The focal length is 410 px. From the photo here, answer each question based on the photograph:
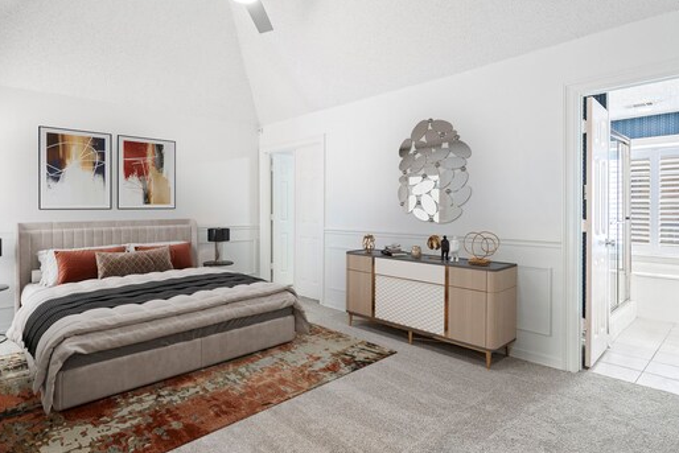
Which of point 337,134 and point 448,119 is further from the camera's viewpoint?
point 337,134

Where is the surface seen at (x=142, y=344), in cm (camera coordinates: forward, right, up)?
(296, -145, -86)

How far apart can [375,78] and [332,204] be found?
1689mm

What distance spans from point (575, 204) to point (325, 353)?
97.6 inches

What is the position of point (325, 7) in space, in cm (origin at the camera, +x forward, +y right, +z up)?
(397, -14, 220)

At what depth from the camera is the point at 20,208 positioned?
14.1 feet

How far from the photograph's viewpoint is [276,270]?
652 centimetres

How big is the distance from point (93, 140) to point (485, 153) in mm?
4431

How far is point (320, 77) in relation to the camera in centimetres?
489

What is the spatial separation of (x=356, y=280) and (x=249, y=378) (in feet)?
5.70

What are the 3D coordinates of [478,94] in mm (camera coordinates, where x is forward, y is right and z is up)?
(3921, 1341, 1283)

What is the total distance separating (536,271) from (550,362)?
0.77 m

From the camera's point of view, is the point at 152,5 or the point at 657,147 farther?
the point at 657,147

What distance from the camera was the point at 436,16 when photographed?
359 centimetres

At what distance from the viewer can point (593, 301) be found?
3.64m

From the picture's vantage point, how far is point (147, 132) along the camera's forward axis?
5147mm

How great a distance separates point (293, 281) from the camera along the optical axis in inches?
252

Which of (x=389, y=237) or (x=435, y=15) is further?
(x=389, y=237)

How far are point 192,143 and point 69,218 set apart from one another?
1.82m

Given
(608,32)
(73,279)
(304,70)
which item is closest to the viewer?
(608,32)

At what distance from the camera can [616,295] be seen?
15.5 feet

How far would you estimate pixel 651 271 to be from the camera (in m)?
5.16

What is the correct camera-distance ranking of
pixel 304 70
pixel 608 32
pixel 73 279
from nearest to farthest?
pixel 608 32, pixel 73 279, pixel 304 70
